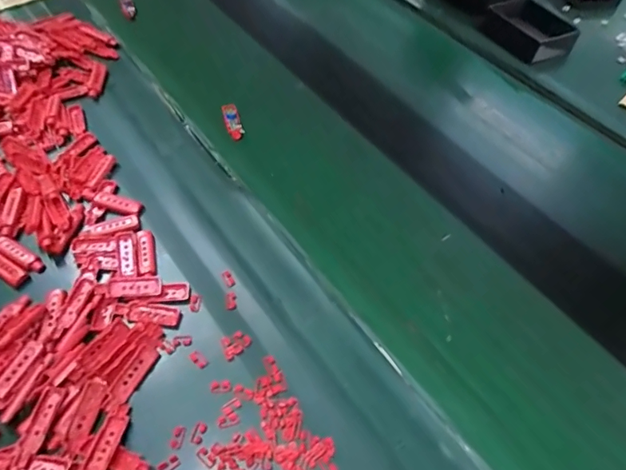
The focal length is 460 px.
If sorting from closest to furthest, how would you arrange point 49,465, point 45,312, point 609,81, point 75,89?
point 49,465, point 45,312, point 75,89, point 609,81

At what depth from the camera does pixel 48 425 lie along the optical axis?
0.34m

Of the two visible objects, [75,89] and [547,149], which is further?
[547,149]

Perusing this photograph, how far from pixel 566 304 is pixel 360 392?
881 millimetres

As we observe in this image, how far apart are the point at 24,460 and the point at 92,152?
30.1 cm

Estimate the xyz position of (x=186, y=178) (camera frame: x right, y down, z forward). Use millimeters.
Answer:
(-132, -59, 484)

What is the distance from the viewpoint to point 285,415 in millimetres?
345

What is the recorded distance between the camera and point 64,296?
0.39m

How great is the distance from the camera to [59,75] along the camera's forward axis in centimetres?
57.0

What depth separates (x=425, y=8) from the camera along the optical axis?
752mm

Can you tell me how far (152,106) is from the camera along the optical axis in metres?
0.53

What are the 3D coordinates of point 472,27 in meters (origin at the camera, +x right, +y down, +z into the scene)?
(0.238, -0.309, 0.692)

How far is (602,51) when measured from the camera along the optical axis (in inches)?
26.18

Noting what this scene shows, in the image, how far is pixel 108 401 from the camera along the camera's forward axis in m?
0.35

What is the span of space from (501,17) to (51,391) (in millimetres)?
702

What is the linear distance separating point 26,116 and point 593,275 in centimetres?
106.7

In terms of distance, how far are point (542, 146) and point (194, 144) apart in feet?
2.11

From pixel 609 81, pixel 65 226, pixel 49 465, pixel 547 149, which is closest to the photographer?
pixel 49 465

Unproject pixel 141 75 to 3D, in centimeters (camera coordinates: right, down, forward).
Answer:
(-20.9, -19.4, 56.5)

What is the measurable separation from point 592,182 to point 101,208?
792mm

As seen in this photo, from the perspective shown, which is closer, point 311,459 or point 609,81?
point 311,459

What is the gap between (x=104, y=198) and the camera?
1.491ft
